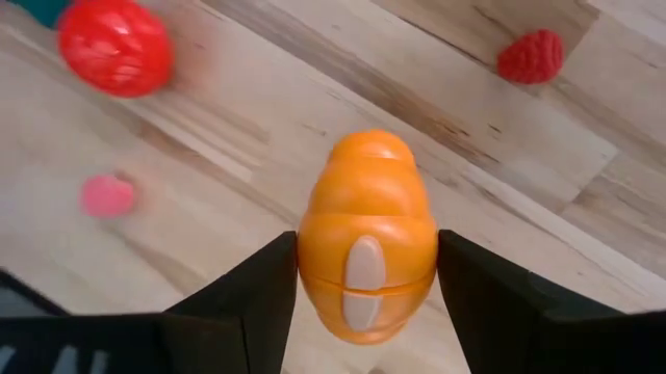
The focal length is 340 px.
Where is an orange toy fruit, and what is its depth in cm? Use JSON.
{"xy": [368, 228], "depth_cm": 8.8}
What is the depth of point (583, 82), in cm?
16.3
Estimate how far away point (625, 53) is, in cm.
15.5
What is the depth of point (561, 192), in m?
0.18
